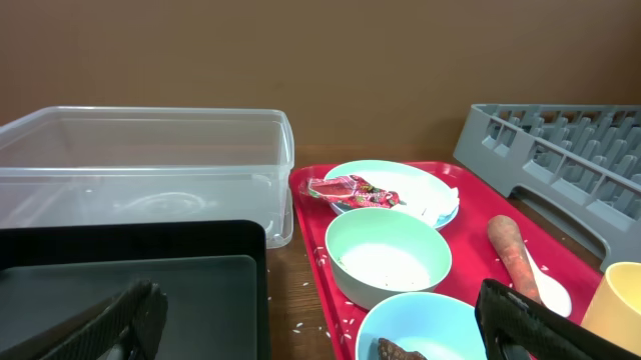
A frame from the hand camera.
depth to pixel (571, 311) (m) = 0.313
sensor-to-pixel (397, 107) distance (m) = 0.622
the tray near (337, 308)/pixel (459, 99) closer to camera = tray near (337, 308)
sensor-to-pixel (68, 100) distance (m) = 0.522
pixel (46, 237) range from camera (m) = 0.311
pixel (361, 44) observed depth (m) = 0.554
